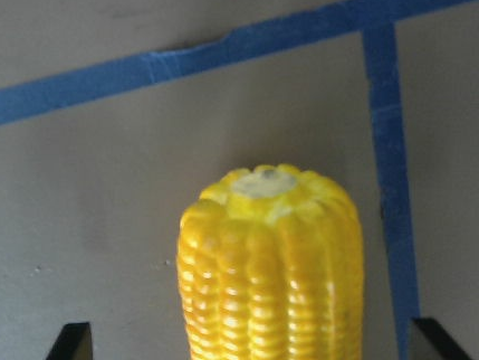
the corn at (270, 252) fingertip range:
50 mm
